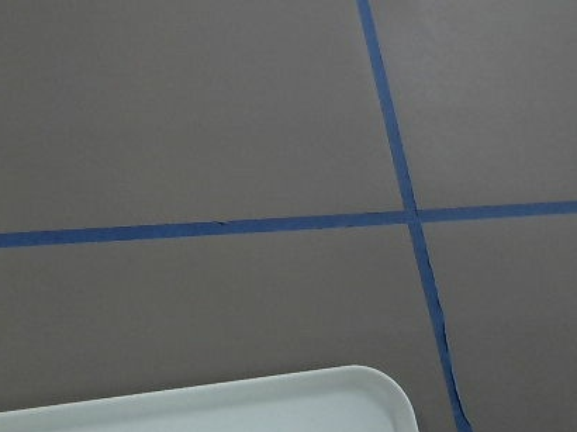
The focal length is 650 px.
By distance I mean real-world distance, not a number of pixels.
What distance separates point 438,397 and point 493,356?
4.9 centimetres

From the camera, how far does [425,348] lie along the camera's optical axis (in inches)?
16.51

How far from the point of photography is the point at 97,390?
0.376 metres

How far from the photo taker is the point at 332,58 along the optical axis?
0.517m

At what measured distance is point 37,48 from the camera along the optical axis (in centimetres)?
47.6

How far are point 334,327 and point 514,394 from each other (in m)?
0.125

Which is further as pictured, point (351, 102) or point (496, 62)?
point (496, 62)

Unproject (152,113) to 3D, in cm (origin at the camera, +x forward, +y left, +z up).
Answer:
(46.7, 9.5, 7.2)

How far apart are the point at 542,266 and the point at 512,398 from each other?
102 millimetres

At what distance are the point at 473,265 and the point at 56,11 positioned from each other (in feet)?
1.161

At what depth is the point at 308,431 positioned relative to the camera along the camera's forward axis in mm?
382

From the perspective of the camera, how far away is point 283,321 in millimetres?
413

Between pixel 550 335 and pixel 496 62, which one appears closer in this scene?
pixel 550 335

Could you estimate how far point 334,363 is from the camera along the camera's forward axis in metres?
0.405

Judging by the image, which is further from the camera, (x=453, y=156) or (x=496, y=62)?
(x=496, y=62)

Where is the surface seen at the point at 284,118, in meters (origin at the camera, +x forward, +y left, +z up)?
(0.484, 0.002, 0.071)

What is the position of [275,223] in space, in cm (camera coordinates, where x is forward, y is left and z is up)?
(44.4, 0.9, -0.5)

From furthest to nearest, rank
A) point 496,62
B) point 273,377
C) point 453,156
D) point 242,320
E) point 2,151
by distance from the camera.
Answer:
1. point 496,62
2. point 453,156
3. point 2,151
4. point 242,320
5. point 273,377

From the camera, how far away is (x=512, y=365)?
0.424m

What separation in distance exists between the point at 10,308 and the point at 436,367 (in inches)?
10.44

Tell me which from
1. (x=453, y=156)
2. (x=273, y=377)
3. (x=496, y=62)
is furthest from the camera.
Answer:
(x=496, y=62)

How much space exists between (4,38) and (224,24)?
6.23 inches

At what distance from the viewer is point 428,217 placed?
465 millimetres
